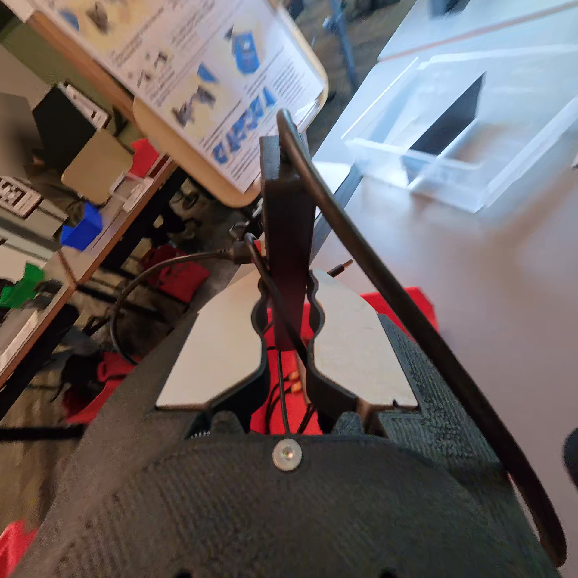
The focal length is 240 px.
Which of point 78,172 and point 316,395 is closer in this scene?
point 316,395

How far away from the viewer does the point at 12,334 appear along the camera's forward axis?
137.3cm

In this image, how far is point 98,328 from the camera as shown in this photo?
223.6 cm

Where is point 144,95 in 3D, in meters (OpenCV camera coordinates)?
(-0.227, -0.303, 0.380)

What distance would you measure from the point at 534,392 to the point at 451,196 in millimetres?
306

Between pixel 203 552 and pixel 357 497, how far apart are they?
2.7 cm

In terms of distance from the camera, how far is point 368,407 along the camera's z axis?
63mm

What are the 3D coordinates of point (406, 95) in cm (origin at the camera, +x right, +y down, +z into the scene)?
(25.3, -41.4, 52.0)

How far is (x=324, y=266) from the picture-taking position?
0.509 meters

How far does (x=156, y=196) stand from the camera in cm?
145.5

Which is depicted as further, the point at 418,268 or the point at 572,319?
the point at 418,268

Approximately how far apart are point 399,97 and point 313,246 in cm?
36.0

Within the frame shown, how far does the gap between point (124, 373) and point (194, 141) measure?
174.7cm

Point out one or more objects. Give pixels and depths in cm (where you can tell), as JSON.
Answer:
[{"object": "thinner black cable", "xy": [175, 259]}, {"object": "black USB hub", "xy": [286, 219], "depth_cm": 9.7}, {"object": "thick black cable", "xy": [391, 300]}]

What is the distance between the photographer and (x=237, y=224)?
2.021 metres

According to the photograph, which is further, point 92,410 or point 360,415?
point 92,410

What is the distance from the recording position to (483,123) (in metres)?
0.466

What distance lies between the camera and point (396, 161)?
436mm
